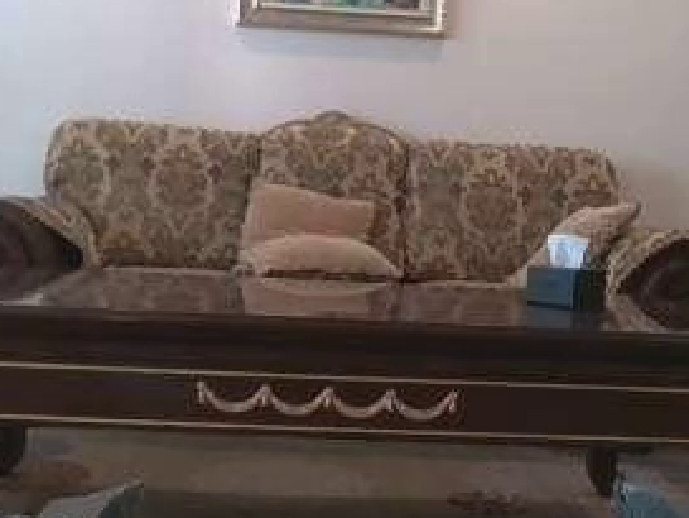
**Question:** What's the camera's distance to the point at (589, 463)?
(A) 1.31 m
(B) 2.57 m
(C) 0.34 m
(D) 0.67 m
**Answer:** (B)

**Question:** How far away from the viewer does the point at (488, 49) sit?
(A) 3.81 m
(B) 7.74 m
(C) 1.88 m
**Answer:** (A)

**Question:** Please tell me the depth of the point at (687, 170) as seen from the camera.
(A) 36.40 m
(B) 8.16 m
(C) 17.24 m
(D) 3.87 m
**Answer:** (D)

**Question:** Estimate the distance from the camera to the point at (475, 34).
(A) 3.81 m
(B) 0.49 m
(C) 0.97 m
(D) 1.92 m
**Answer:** (A)

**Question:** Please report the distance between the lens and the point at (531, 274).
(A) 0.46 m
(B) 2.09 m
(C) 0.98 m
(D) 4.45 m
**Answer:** (B)

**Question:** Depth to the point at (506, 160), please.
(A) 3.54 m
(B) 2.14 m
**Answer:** (A)

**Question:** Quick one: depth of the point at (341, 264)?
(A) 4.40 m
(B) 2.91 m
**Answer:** (B)

